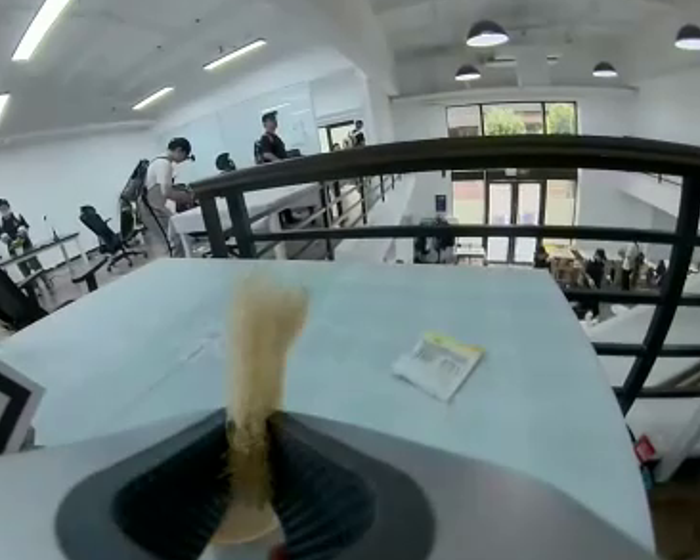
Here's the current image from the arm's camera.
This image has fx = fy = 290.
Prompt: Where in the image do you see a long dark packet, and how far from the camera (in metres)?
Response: I can't find the long dark packet in this picture.

